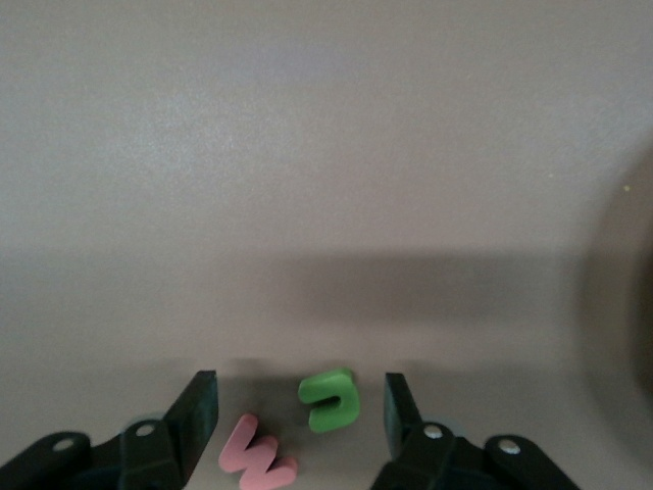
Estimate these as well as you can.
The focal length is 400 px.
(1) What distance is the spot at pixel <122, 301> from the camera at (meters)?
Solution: 0.176 meters
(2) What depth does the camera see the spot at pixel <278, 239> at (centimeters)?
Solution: 17.3 centimeters
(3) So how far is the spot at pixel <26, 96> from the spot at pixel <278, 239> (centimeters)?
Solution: 12.4 centimeters
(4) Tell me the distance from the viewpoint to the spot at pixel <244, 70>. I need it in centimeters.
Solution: 16.7 centimeters
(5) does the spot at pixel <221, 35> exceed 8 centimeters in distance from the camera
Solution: yes
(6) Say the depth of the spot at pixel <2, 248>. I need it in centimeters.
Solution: 17.4 centimeters
